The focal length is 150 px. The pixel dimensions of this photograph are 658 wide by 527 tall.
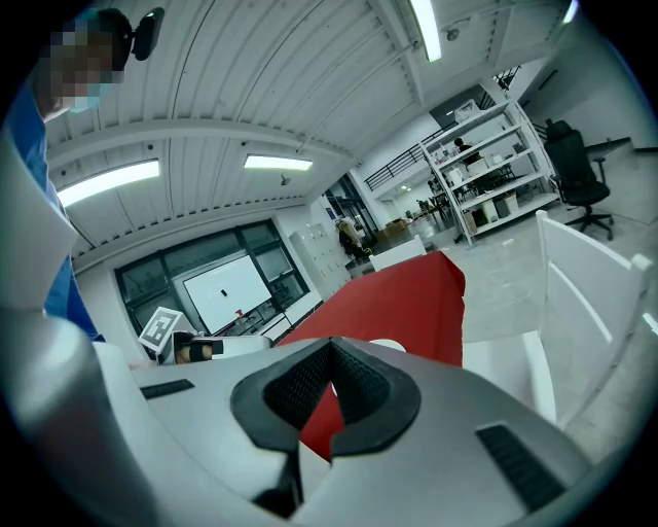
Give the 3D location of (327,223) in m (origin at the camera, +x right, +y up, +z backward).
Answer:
(-0.139, 1.108, -4.420)

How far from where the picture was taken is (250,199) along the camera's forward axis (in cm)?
276.6

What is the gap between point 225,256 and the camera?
2.685 meters

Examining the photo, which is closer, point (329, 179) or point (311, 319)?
point (311, 319)

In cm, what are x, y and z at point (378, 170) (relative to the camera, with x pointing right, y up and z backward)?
(168.1, 331.1, -501.2)

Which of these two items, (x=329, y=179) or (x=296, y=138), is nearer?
(x=296, y=138)

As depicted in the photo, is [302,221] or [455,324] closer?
[455,324]

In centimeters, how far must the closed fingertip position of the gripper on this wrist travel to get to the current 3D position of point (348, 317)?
41.6

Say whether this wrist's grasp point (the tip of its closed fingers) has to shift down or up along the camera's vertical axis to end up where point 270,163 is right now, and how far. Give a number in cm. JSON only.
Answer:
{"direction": "up", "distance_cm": 132.3}

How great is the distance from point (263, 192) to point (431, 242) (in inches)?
142.51

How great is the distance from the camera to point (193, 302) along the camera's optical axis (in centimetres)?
161.8

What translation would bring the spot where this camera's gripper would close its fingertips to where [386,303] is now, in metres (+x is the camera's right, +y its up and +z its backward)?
(0.171, -0.072, -0.346)

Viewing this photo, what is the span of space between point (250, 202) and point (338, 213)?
271.5 cm

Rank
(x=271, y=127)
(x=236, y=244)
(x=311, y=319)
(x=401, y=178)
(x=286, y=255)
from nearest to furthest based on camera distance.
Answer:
1. (x=311, y=319)
2. (x=271, y=127)
3. (x=236, y=244)
4. (x=286, y=255)
5. (x=401, y=178)

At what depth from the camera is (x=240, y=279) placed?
85.59 inches

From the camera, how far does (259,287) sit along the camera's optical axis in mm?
2356

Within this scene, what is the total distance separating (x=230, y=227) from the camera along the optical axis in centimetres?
282.5

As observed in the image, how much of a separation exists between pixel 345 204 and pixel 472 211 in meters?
3.658

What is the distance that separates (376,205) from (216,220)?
480.0cm

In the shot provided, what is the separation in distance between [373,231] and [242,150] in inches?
174.00

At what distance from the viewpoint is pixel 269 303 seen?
291.7 centimetres

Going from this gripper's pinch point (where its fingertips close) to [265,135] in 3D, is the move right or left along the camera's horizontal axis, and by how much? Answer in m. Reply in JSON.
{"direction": "left", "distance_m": 0.752}

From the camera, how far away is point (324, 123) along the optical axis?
1.811 metres

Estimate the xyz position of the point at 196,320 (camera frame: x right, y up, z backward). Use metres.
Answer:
(-2.193, -0.949, -1.958)

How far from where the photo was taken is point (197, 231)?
2188 millimetres

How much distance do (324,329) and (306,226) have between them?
3045 millimetres

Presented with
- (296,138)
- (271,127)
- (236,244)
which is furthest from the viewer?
(236,244)
